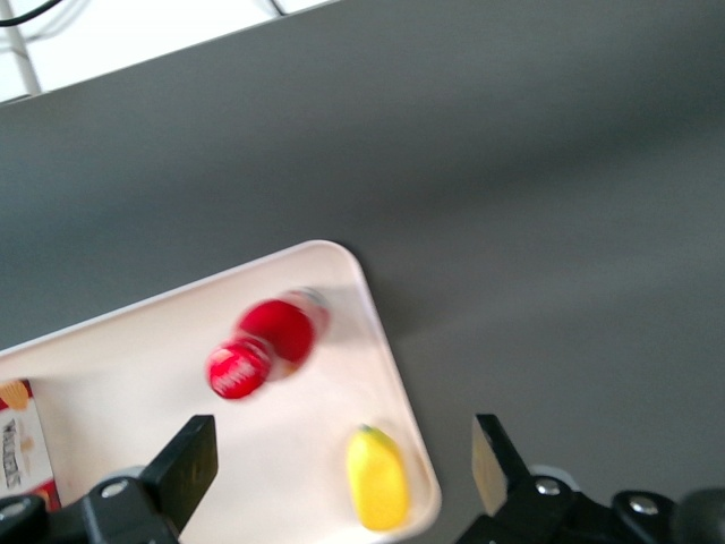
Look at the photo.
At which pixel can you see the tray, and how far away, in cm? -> x=136, y=387, 38 cm
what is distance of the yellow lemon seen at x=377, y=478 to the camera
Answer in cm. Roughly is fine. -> 34 cm
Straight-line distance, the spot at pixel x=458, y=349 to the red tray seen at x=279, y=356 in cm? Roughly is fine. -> I can't answer that: there isn't a red tray in the photo.
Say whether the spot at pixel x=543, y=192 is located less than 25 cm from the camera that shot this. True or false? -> false
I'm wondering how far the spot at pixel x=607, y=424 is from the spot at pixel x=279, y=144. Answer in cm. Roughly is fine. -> 38 cm
